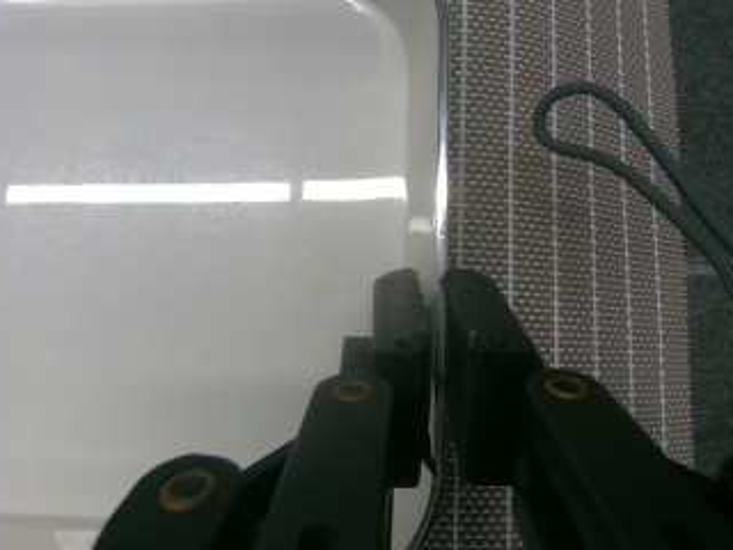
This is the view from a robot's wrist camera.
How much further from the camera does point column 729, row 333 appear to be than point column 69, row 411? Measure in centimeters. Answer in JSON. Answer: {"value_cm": 59.4}
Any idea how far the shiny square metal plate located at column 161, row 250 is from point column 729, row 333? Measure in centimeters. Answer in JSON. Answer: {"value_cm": 85.0}
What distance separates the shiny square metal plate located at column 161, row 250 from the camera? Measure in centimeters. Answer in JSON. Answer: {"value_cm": 13.0}
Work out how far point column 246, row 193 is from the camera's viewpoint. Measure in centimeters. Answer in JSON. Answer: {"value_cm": 13.0}
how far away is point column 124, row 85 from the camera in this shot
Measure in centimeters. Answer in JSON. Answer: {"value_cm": 13.3}
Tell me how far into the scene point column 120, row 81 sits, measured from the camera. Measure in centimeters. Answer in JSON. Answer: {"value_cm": 13.3}
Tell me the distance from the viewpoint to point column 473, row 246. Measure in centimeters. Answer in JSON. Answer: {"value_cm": 11.9}
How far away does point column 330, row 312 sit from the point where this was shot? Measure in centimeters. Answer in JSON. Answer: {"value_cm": 11.4}
